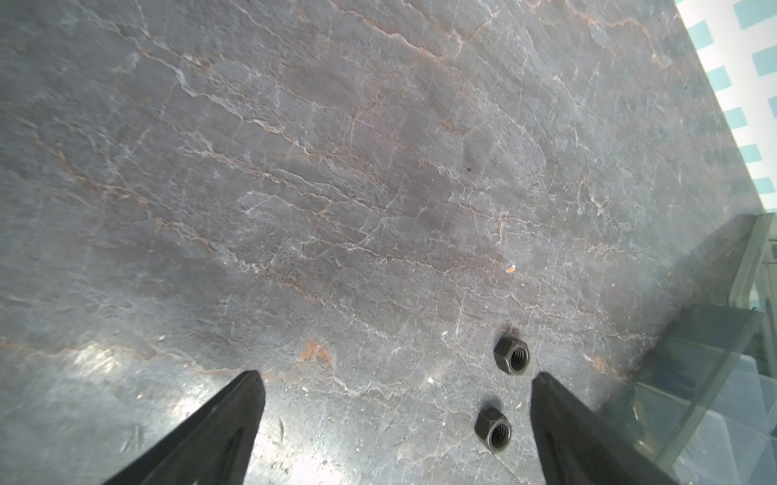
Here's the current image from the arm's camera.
* **the black nut at (511, 351) depth (from camera) (inches):** 7.1
* **estimated width of the black nut at (511, 351) (inches):** 1.0
